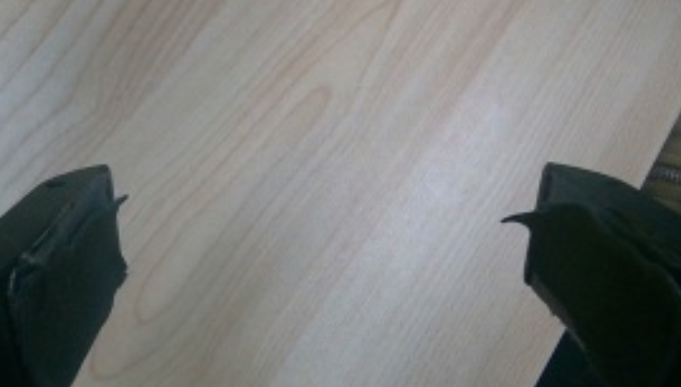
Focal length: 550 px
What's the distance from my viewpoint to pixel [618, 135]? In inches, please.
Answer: roughly 9.3 inches
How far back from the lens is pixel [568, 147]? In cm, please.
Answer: roughly 22.9 centimetres
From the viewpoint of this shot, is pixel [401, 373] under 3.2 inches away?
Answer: no
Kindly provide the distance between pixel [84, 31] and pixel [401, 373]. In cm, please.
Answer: roughly 16.0 centimetres
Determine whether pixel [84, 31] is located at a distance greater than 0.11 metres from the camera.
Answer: yes
